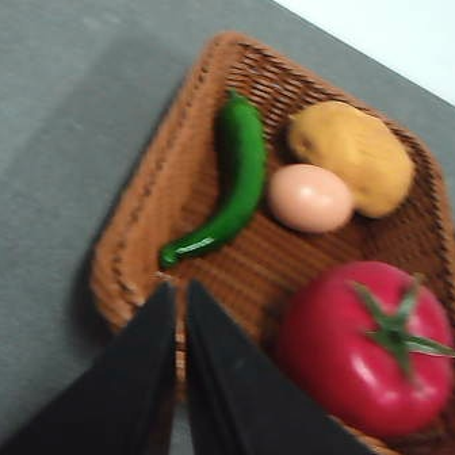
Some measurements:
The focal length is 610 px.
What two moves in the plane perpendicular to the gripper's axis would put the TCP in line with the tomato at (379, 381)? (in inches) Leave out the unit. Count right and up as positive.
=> +3.3, -4.4
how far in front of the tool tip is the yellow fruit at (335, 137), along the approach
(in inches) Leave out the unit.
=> 11.2
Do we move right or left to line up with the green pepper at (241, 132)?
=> right
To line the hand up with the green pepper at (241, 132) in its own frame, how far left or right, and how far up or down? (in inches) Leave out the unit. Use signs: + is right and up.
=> +1.5, -2.3
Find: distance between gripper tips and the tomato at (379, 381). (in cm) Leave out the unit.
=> 17.6
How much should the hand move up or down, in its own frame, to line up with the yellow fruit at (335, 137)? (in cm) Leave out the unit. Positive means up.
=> -6.4
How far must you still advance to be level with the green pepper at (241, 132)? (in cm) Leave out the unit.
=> 27.8
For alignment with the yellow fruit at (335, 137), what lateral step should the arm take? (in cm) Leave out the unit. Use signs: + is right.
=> +10.3
